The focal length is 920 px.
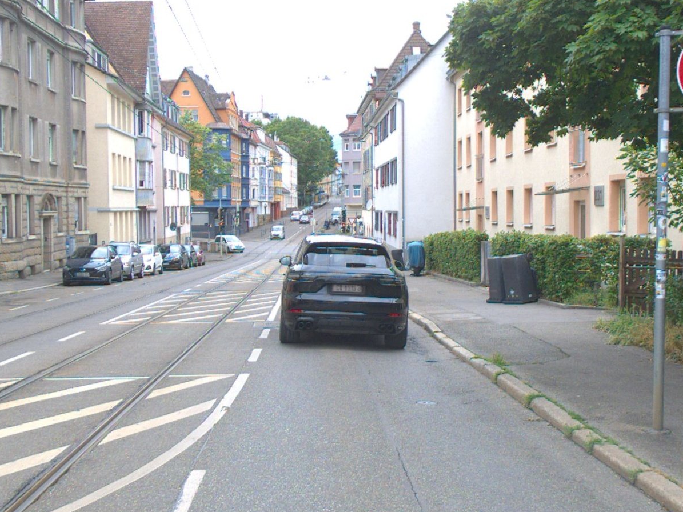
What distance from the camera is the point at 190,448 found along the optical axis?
6.91 m

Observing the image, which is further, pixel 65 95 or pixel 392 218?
pixel 392 218

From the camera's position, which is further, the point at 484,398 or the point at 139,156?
the point at 139,156

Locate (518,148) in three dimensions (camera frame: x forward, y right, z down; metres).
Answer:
(34.65, 6.65, -3.85)

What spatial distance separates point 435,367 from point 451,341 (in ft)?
7.90

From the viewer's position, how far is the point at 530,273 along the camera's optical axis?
20295 mm

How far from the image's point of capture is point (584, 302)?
18.4 m

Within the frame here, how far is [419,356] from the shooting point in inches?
507

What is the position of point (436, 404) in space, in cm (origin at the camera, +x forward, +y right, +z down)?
(898, 93, 138)

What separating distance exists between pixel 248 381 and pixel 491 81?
439cm

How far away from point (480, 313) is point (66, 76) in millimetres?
33421

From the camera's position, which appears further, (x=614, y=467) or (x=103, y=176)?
(x=103, y=176)

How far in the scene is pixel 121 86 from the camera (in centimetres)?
5531

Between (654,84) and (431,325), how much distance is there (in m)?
7.34

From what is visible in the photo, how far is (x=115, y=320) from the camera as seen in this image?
18.2 metres

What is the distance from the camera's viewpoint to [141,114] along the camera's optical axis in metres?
65.0

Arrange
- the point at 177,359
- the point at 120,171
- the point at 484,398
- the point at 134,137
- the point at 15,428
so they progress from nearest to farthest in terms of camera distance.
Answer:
the point at 15,428, the point at 484,398, the point at 177,359, the point at 120,171, the point at 134,137

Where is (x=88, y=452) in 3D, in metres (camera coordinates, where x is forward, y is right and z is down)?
(6.88, -1.88, 1.39)

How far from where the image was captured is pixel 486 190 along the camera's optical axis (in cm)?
4098

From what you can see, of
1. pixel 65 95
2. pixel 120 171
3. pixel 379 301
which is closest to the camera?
pixel 379 301

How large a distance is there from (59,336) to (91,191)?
39.1 m

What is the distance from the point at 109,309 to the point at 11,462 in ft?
48.1

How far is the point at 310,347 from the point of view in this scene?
13.4 m
